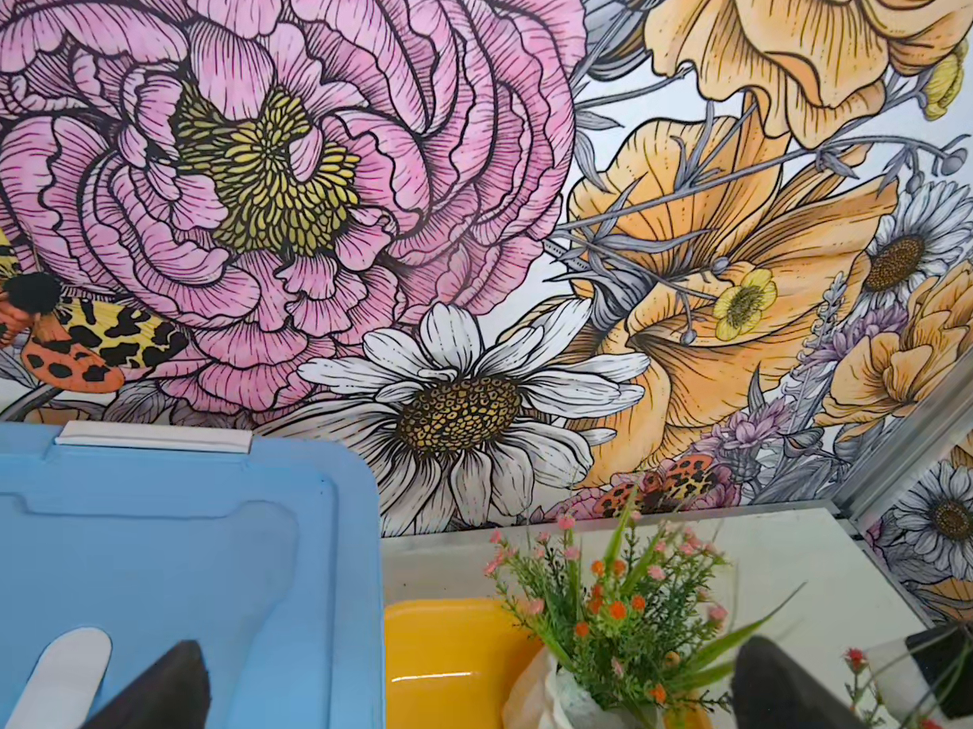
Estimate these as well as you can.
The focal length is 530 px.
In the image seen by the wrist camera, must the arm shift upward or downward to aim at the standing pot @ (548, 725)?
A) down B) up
A)
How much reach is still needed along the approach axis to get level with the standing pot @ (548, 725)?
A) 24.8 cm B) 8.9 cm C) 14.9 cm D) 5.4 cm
C)
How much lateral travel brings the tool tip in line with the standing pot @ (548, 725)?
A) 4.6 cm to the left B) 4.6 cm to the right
B)
